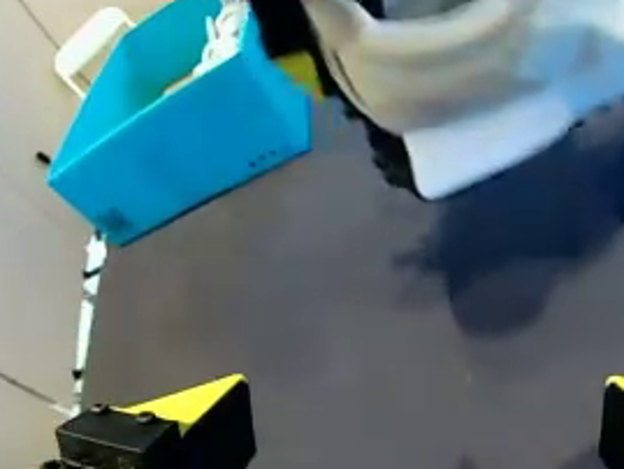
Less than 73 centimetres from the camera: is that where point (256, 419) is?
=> yes
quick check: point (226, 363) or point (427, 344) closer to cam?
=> point (427, 344)
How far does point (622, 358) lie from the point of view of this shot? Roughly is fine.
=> roughly 25 centimetres
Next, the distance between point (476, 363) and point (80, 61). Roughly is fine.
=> roughly 247 centimetres
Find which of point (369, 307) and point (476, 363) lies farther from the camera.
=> point (369, 307)
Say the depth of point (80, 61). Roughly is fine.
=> roughly 218 centimetres
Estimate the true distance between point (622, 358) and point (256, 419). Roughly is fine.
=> roughly 27 centimetres
